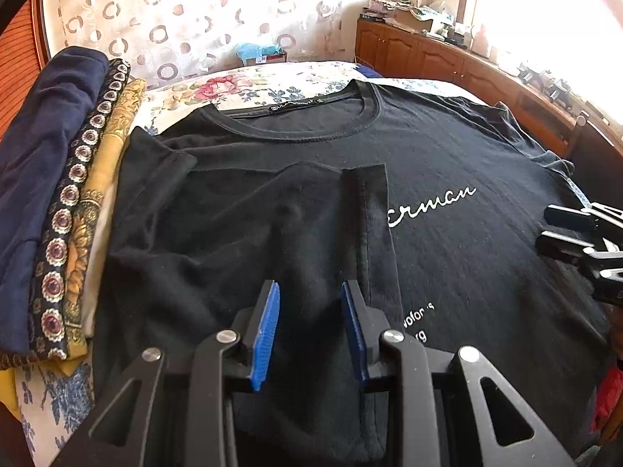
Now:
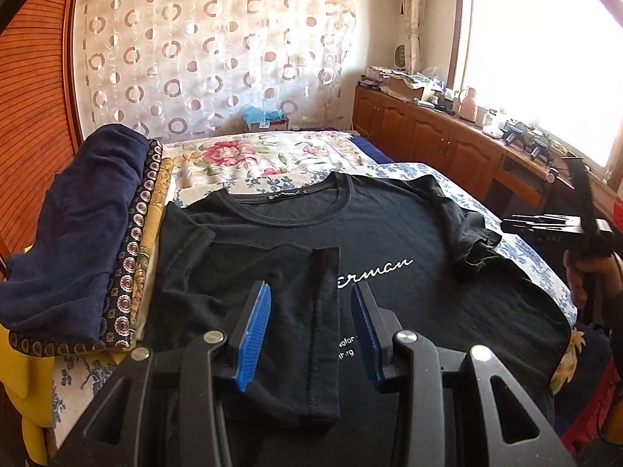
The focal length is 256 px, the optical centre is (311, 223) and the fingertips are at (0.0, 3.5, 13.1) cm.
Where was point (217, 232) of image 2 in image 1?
[200, 157]
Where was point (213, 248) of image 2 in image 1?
[193, 180]
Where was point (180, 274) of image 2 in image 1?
[139, 222]
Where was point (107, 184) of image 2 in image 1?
[47, 116]
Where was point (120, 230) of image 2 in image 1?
[54, 172]
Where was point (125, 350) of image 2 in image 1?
[66, 360]
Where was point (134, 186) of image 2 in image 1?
[82, 111]
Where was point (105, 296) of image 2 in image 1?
[31, 278]
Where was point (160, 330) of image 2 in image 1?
[112, 319]
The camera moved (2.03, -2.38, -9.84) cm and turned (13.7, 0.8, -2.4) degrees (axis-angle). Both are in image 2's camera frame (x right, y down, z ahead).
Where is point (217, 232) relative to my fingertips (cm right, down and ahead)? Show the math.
Match in image 1: (200, 157)
Lens distortion: too large to triangulate
Estimated depth ≈ 30.3 cm
Right of the camera ≈ -11.7 cm
Down from the camera ≈ 1.1 cm
Offset = (right, down, depth) - fingertips = (-11.7, 1.1, 30.3) - (0.0, 3.5, 13.1) = (-11.7, -2.4, 17.2) cm
Between the fingers? no
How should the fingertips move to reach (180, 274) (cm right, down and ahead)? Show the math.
Match in image 1: (139, 222)
Lens distortion: too large to triangulate
Estimated depth ≈ 23.0 cm
Right of the camera ≈ -13.2 cm
Down from the camera ≈ 5.1 cm
Offset = (right, down, depth) - fingertips = (-13.2, 5.1, 23.0) - (0.0, 3.5, 13.1) = (-13.2, 1.6, 9.9) cm
Between the fingers? no
